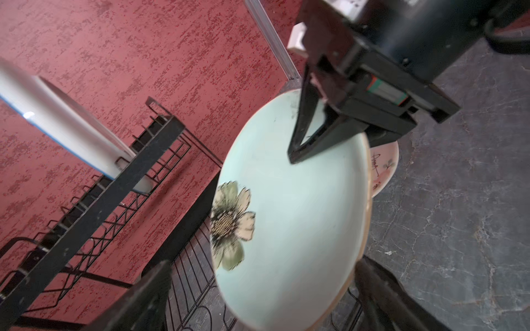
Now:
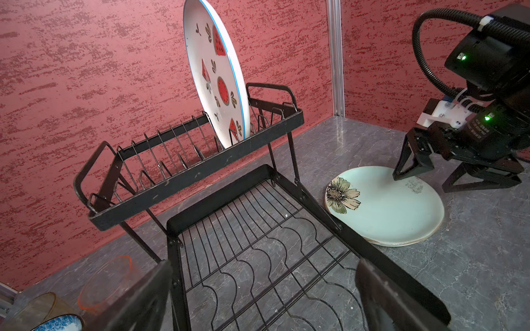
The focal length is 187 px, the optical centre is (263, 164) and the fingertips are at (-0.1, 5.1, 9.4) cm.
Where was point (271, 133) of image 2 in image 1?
[142, 161]
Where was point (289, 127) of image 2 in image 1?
[165, 142]
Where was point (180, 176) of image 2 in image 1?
[42, 264]
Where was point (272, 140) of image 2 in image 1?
[148, 168]
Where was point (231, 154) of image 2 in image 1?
[98, 209]
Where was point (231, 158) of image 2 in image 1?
[102, 213]
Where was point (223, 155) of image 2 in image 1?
[88, 215]
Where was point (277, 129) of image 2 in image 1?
[147, 154]
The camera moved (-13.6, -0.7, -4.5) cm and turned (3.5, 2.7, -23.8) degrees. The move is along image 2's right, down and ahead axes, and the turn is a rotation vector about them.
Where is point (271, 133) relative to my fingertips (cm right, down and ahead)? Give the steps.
Same point in image 1: (142, 161)
Lens distortion: small
Corrected for the turn = (142, 161) rotated by (-3.5, -2.7, 23.8) degrees = (140, 121)
Disparity in x = 140 - 271 = -131 px
Pixels from centre = 140 - 263 = -123 px
Depth = (focal length × move right - pixels from centre × move ahead) / disparity = (187 × (-13.6) - (-123) × (-4.5)) / (-131) = (-2543.2 - 553.5) / (-131) = -3096.7 / (-131) = 23.6 cm
Right of the camera ≈ 1.1 cm
Down from the camera ≈ -3.6 cm
From the fingertips = (right, down, depth) - fingertips = (1.1, -3.6, 23.6) - (-0.1, 5.1, 9.4) = (1.2, -8.7, 14.2) cm
Between the fingers? no
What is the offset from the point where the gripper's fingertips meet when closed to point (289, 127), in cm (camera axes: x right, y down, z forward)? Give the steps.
Same point in image 1: (165, 142)
Lens distortion: small
Corrected for the turn = (165, 142) rotated by (-3.5, -2.7, 23.8) degrees = (170, 113)
Disparity in x = 170 - 289 = -119 px
Pixels from centre = 170 - 263 = -93 px
Depth = (focal length × move right - pixels from centre × move ahead) / disparity = (187 × (-13.6) - (-93) × (-4.5)) / (-119) = (-2543.2 - 418.5) / (-119) = -2961.7 / (-119) = 24.9 cm
Right of the camera ≈ 3.6 cm
Down from the camera ≈ -4.6 cm
From the fingertips = (right, down, depth) - fingertips = (3.6, -4.6, 24.9) - (-0.1, 5.1, 9.4) = (3.7, -9.7, 15.5) cm
Between the fingers? no
